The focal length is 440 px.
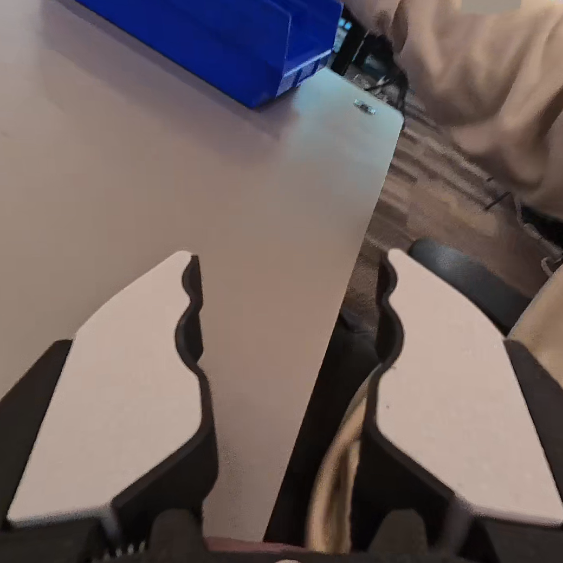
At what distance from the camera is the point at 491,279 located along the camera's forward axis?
512mm

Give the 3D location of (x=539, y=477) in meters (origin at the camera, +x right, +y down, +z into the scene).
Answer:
(0.039, 0.029, 0.063)

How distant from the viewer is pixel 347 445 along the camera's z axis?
1.175 ft

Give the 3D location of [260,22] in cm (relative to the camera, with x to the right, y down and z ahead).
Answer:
(-1.7, -24.2, 41.2)

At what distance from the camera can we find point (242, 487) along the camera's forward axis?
195 mm

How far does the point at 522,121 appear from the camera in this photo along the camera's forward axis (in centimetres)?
38.8

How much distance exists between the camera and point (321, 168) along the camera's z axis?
1.477 ft

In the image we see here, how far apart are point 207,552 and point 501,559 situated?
3.7 centimetres

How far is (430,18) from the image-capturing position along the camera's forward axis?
40.9 centimetres

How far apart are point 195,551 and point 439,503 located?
0.114ft

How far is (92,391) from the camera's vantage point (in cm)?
8.0

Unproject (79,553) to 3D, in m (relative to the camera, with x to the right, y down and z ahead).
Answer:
(-0.026, 0.035, 0.057)

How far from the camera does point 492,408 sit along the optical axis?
74 millimetres

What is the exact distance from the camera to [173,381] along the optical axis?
0.08 m
